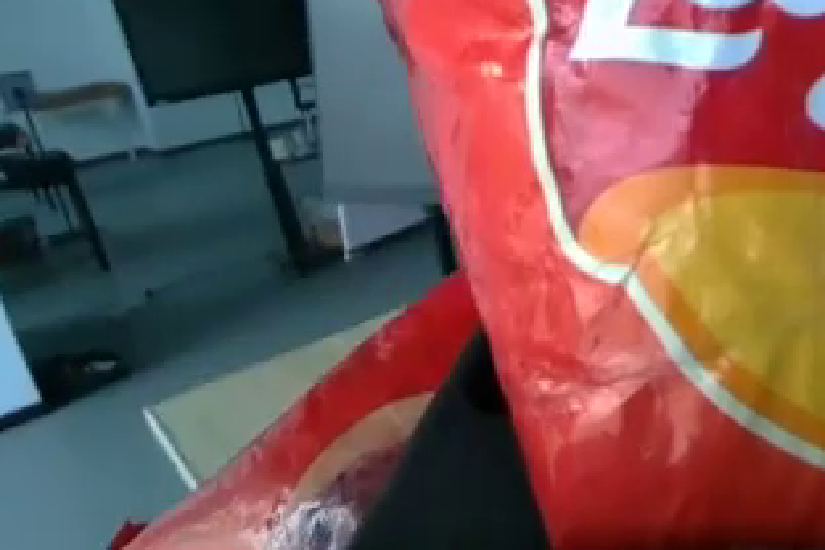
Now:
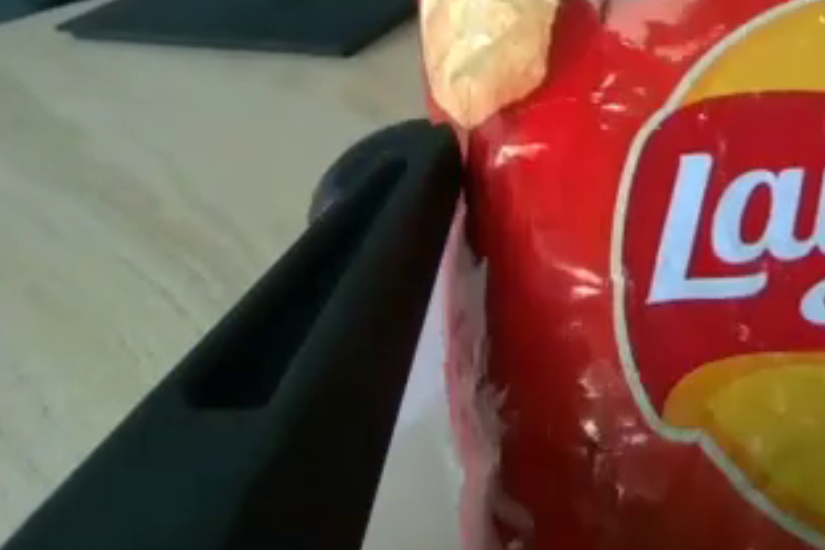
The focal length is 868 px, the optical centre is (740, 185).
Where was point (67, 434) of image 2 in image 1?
out of view
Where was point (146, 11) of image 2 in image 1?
hidden
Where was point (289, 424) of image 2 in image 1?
on the gripper
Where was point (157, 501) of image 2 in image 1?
on the gripper
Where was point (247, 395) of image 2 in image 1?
on the gripper
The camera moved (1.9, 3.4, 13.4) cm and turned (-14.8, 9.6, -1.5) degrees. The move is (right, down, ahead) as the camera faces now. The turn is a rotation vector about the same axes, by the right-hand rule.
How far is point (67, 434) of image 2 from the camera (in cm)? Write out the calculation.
Match in image 1: out of view, so can't triangulate
Estimated depth ≈ 25.3 cm
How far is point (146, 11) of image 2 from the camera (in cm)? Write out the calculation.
Match in image 1: hidden, so can't triangulate
Estimated depth ≈ 56.2 cm
